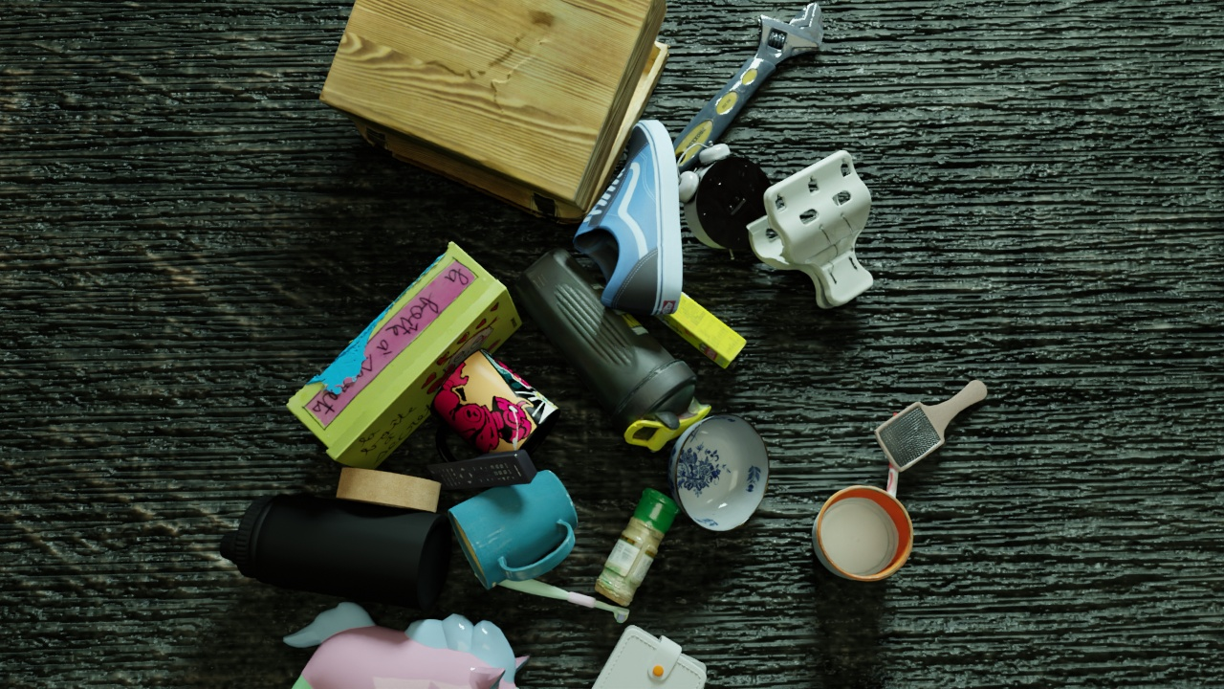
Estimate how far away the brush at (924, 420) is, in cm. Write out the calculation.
Edge pixels: (884, 453), (985, 386)
True size parallel to the image plane ≈ 12.2 cm
Size in the image = √((985 − 884)² + (453 − 386)²) = 121 px
Focal length ≈ 880 px
Distance from the camera = focal length × true size / size in the image = 880 × 12.2 / 121 = 88.7 cm
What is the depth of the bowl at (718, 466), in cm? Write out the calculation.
Edge pixels: (719, 414), (719, 531)
True size parallel to the image plane ≈ 11.3 cm
Size in the image = 531 − 414 = 117 px
Distance from the camera = focal length × true size / size in the image = 880 × 11.3 / 117 = 85.0 cm
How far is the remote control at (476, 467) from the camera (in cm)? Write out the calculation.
Edge pixels: (433, 478), (534, 464)
True size parallel to the image plane ≈ 9.7 cm
Size in the image = √((534 − 433)² + (478 − 464)²) = 102 px
Distance from the camera = focal length × true size / size in the image = 880 × 9.7 / 102 = 83.7 cm
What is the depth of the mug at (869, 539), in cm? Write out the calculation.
Edge pixels: (813, 532), (913, 532)
True size parallel to the image plane ≈ 9.3 cm
Size in the image = 913 − 813 = 100 px
Distance from the camera = focal length × true size / size in the image = 880 × 9.3 / 100 = 81.8 cm
